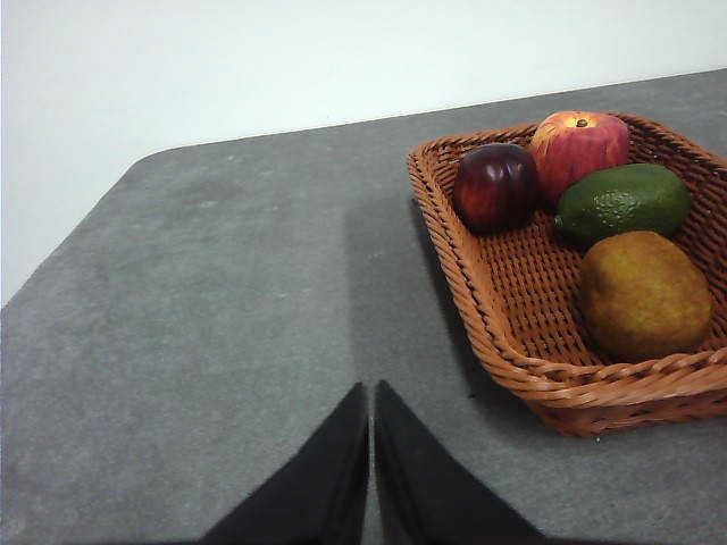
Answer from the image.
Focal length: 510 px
Question: What's the camera depth reading for the green fruit seen at (624,201)? In mm, please.
Answer: 318mm

Question: What's the camera depth reading for the yellow-brown fruit seen at (644,295)? In mm, please.
Answer: 240mm

Question: What's the camera depth reading for the dark purple fruit seen at (496,187)? In mm, please.
Answer: 355mm

